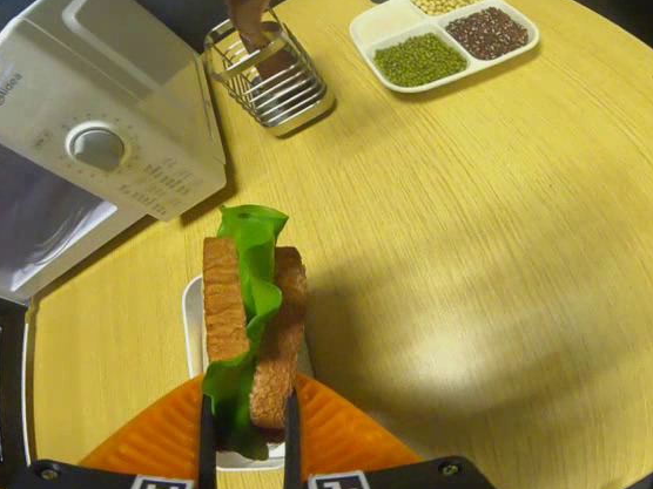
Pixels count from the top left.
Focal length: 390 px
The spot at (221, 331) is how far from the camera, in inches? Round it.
5in
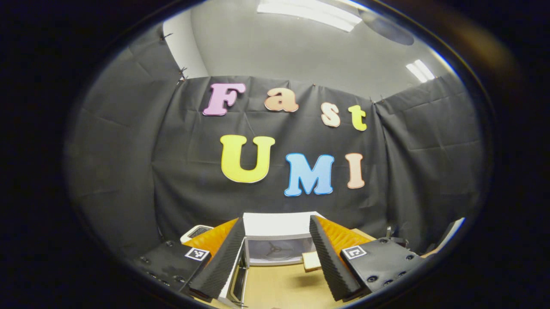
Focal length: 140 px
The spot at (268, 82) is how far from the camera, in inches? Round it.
40in
